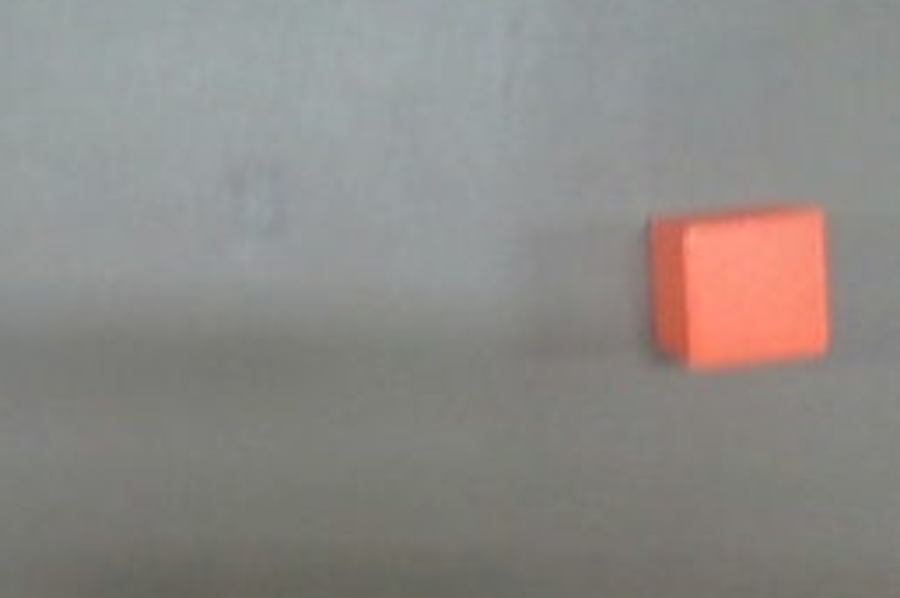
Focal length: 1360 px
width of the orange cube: 61 mm.
